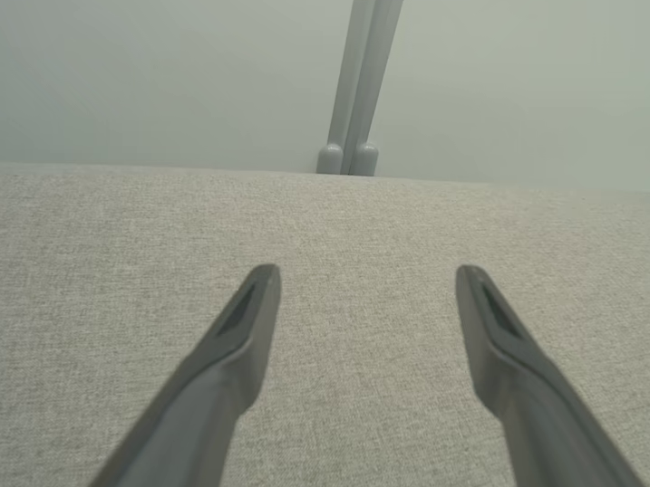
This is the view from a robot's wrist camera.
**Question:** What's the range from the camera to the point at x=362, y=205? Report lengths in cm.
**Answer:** 32.6

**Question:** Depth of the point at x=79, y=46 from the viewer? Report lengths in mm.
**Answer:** 510

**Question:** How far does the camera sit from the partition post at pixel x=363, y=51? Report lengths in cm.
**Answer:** 59.8

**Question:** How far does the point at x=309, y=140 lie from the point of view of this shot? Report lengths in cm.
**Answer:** 65.9

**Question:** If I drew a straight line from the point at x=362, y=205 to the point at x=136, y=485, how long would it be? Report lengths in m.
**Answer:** 0.279

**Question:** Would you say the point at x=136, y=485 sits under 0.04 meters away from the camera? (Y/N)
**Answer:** N

